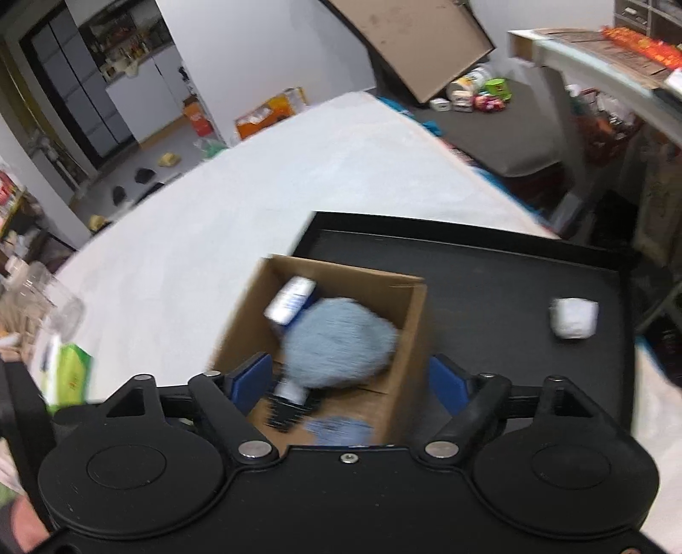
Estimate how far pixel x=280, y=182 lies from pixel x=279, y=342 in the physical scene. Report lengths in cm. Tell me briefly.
31.6 cm or so.
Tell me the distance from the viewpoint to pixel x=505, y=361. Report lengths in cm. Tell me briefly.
27.6 cm, roughly.
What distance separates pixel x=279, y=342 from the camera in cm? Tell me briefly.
About 32.0 cm from the camera.
